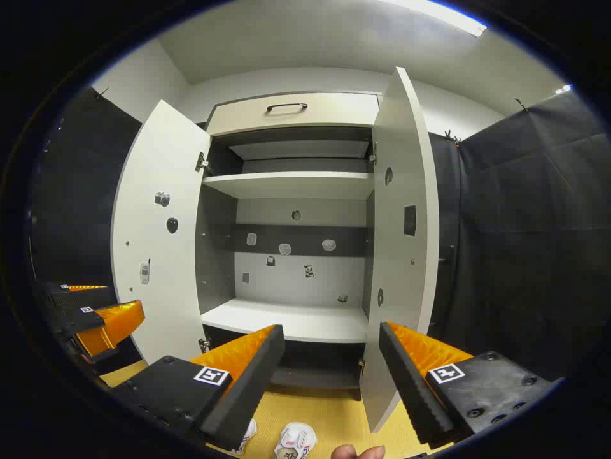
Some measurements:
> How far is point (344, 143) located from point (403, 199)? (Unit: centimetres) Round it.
41cm.
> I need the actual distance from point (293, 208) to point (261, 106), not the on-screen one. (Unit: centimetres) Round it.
43cm.
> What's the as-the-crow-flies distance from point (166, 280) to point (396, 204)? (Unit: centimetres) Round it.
49cm.
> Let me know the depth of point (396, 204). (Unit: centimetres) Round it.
29cm.
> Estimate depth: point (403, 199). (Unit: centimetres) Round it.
26cm.
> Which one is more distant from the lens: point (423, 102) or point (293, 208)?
Point (423, 102).
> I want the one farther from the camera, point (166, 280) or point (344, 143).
Point (344, 143).
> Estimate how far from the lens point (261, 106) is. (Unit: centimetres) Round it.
48cm.
